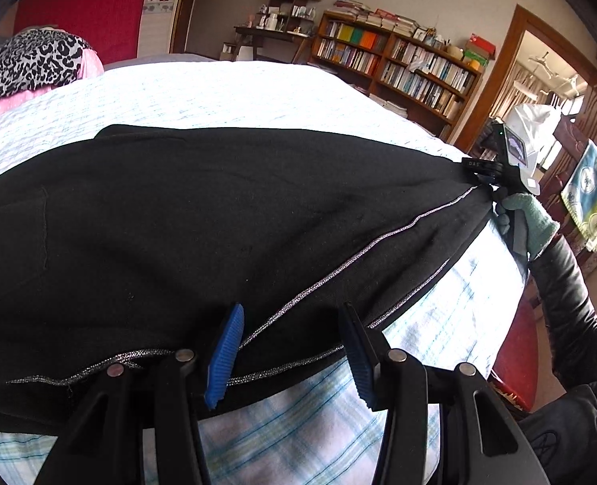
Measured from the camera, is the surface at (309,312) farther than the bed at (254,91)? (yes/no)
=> no
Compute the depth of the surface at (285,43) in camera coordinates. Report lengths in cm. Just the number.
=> 235.2
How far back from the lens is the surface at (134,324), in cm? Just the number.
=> 9.3
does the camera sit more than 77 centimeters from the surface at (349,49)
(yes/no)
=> yes
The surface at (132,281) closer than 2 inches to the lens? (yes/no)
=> no
